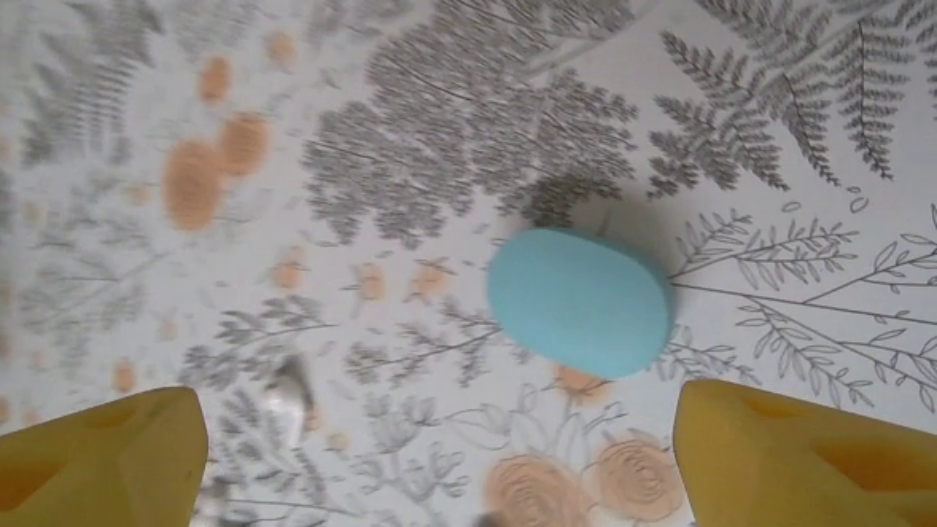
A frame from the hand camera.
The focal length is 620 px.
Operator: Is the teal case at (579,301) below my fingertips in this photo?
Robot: no
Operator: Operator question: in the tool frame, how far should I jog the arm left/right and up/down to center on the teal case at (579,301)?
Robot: right 4.5 cm, then down 4.4 cm
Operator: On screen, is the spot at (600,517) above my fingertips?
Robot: no
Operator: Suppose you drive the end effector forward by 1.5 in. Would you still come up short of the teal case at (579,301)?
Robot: yes
